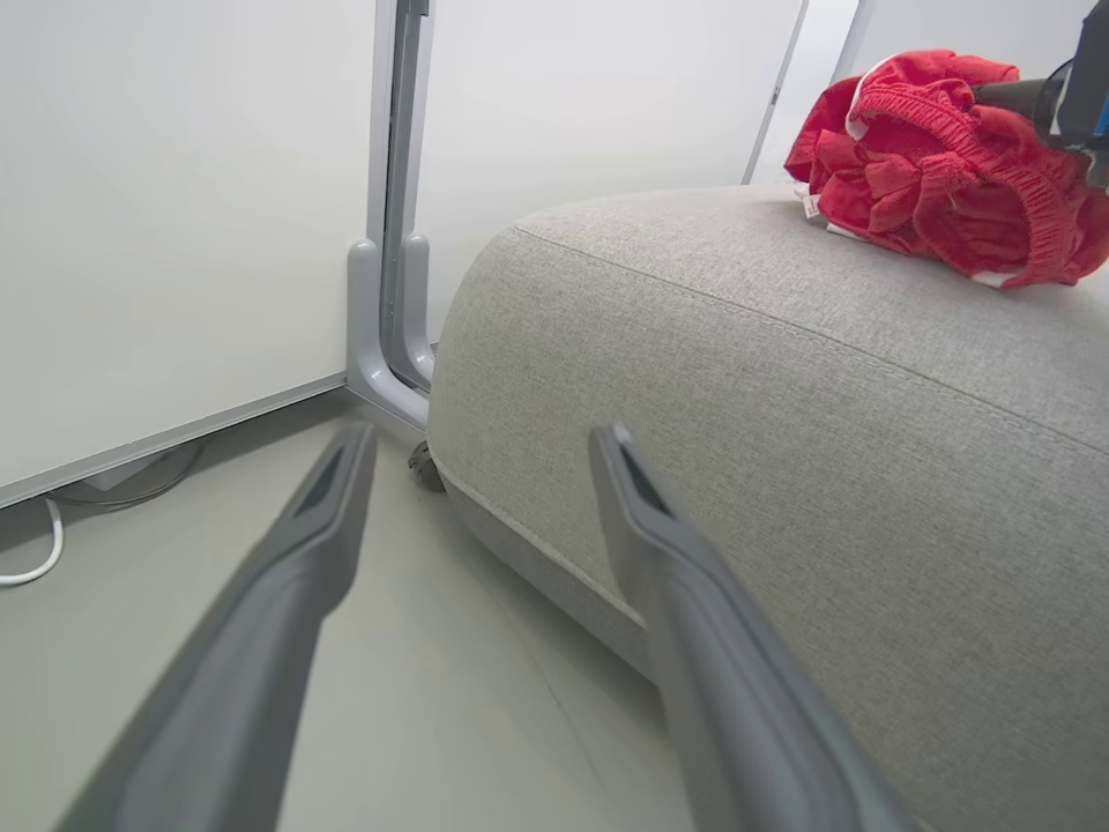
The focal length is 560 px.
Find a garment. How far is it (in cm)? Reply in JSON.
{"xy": [930, 169], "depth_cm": 30.6}
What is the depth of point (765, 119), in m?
1.308
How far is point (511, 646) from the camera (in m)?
0.483
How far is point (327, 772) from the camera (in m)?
0.378
